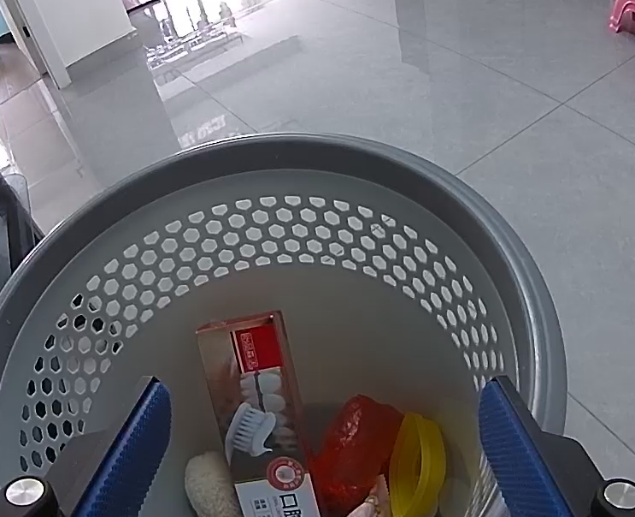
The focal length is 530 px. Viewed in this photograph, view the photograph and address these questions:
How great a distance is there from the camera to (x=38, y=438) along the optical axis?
0.777 ft

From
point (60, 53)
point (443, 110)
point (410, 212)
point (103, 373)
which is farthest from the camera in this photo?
point (60, 53)

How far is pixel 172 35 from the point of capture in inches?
86.53

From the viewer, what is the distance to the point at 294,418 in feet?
1.031

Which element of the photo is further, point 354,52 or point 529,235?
point 354,52

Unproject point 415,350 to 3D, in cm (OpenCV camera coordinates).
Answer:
(5.8, 5.4, 30.2)

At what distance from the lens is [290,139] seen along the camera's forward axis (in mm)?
269

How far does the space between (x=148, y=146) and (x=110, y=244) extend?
1.439m

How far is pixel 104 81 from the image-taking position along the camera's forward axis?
202.5cm

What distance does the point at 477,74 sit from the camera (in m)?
1.558

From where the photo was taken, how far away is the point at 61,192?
5.073ft

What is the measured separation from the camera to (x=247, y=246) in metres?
0.316

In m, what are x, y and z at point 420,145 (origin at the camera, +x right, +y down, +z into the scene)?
(0.274, -0.304, 1.369)

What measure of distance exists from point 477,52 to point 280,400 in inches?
64.85

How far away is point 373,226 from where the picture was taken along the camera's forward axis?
0.279m

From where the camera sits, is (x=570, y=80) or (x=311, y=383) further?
(x=570, y=80)

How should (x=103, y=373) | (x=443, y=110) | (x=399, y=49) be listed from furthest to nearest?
(x=399, y=49) > (x=443, y=110) > (x=103, y=373)

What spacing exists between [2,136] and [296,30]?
1335 millimetres

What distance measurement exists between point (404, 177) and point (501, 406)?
156mm

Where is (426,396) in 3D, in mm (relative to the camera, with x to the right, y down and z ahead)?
(67, 85, 312)

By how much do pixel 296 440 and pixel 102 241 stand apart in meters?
0.167

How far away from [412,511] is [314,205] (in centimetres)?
19.9

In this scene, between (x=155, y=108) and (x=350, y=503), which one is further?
(x=155, y=108)
